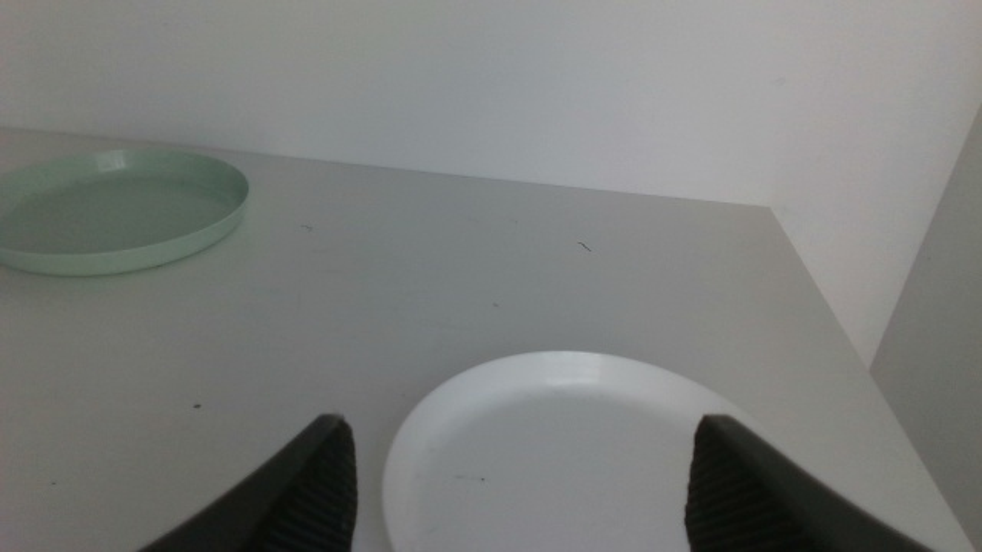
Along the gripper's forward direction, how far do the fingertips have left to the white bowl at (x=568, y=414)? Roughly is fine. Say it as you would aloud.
two hundred twenty-four millimetres
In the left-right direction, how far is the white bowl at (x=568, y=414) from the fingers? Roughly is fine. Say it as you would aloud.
right thirty-four millimetres
